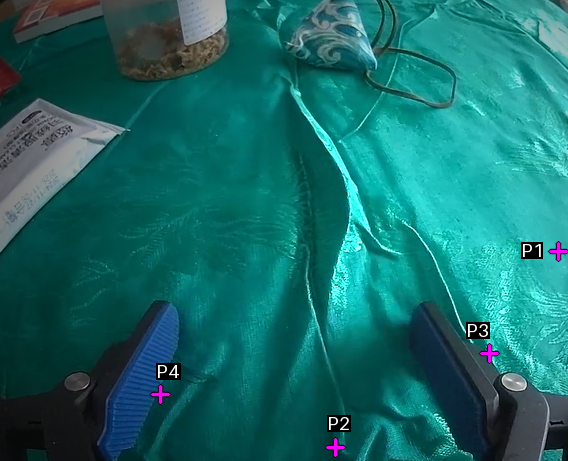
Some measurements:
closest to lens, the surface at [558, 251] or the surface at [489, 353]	surface at [489, 353]
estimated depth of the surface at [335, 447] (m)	0.092
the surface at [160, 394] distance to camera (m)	0.104
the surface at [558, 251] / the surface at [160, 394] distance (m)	0.166
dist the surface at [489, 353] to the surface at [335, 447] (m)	0.059
